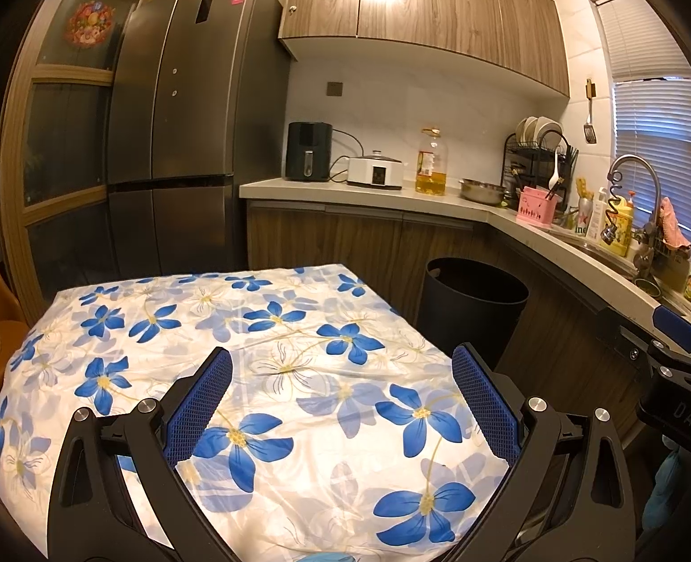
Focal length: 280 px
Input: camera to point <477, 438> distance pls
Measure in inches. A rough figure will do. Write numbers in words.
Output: Ten inches.
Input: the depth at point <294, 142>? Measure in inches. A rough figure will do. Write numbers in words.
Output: Forty-six inches.
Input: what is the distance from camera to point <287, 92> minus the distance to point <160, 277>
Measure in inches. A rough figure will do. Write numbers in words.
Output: Twenty-nine inches.
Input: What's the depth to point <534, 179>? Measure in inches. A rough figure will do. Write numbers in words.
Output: Forty-one inches.
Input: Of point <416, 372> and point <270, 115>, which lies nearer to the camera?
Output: Point <416, 372>.
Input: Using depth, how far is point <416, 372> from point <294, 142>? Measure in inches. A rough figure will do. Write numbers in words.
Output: Forty-seven inches.
